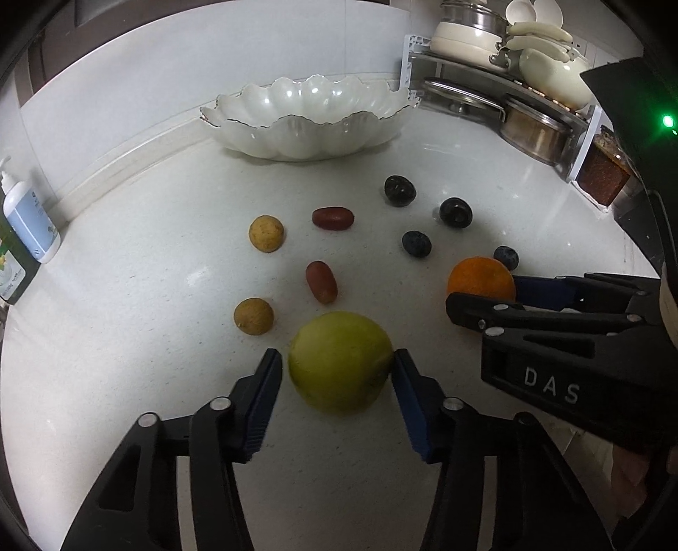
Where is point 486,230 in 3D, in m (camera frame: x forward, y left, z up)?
(0.206, -0.138, 0.052)

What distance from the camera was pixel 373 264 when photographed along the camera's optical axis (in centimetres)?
18.2

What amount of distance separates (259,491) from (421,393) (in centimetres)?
9.8

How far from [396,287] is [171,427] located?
0.489 feet

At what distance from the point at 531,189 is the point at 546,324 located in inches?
12.13

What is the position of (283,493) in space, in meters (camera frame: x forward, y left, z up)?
(0.098, 0.026, -0.103)

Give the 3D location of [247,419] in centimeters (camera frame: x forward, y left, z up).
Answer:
(6.9, 2.7, -4.0)

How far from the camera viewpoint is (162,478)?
4.3 centimetres

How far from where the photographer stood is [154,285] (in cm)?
17.3

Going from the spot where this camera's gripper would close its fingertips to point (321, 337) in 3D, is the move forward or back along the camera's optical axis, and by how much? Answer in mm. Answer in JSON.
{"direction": "back", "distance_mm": 29}

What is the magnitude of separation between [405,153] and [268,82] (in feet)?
0.936

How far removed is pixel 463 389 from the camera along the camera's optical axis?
12.8 cm

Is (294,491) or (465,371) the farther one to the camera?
(465,371)

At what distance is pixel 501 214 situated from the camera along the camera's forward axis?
0.731 ft

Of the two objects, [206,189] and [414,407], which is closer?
[414,407]

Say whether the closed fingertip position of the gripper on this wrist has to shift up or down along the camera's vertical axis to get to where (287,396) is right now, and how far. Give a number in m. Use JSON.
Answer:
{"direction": "down", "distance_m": 0.024}

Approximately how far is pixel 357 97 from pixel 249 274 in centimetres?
35.5

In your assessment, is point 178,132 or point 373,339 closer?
point 373,339

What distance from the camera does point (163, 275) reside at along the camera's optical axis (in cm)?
17.8

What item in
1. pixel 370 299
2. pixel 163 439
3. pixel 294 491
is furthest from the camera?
pixel 370 299

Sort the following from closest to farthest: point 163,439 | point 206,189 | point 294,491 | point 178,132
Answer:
point 163,439 → point 294,491 → point 206,189 → point 178,132

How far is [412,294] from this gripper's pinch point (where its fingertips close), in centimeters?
6.9

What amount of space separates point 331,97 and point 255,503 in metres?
0.504

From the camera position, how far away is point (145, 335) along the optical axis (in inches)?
5.79

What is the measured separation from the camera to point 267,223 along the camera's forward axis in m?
0.177

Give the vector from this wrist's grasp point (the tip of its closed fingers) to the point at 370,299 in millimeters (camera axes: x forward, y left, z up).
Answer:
(34, -22, 27)

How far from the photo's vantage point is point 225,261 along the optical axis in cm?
18.5
